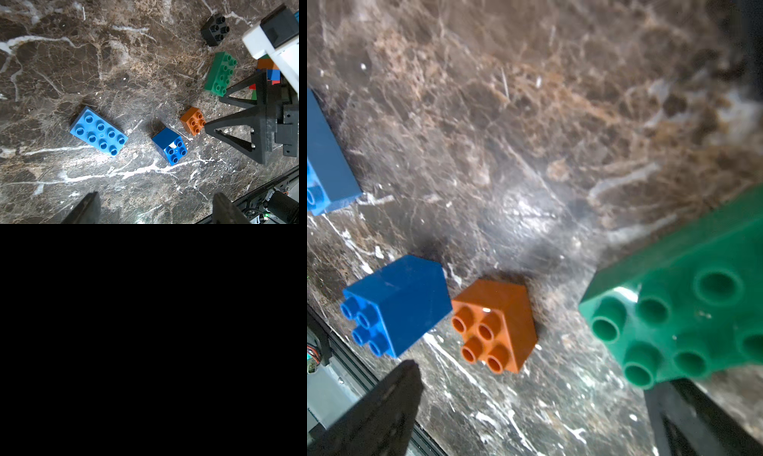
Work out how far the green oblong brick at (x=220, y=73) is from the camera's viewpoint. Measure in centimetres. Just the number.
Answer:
26.5
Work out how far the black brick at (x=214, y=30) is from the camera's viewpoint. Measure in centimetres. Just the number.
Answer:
23.5
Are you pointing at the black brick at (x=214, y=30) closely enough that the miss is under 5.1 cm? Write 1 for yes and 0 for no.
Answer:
0
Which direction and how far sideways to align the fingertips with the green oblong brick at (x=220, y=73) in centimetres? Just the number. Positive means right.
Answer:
11.0
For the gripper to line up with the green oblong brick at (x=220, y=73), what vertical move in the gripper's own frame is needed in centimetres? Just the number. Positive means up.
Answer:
2.1
